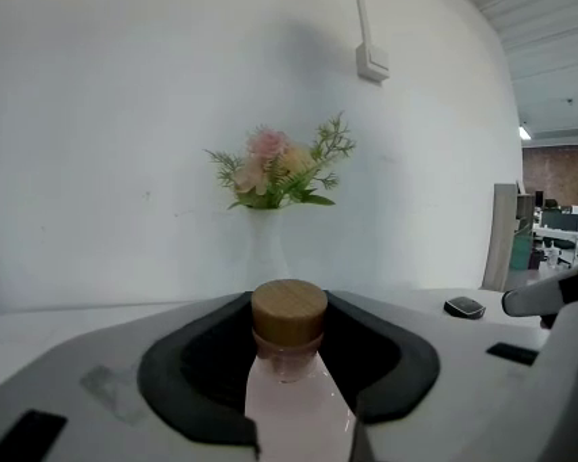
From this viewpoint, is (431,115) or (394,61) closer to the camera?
(394,61)

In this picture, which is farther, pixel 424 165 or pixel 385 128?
pixel 424 165

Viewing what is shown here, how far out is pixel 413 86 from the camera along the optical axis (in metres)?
0.494

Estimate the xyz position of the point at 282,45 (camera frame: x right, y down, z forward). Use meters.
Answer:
(-0.012, -0.404, 0.337)

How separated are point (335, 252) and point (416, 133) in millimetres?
446

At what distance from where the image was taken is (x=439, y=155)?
0.587m

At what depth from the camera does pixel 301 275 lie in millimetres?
469

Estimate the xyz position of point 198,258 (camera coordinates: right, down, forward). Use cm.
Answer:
(-17.4, 5.6, 37.9)

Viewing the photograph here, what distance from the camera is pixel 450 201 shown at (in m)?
0.653

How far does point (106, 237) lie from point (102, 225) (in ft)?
0.079

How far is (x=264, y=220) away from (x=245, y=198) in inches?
2.10

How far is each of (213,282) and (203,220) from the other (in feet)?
0.420

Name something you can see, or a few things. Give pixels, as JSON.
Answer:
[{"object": "small pale pink bottle-shaped container", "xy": [298, 417]}]

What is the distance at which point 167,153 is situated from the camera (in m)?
0.316

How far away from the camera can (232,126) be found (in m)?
0.347

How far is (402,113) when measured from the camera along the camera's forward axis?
1.619 feet

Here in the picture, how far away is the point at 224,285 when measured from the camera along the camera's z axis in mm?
409

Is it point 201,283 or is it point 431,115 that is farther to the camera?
point 431,115
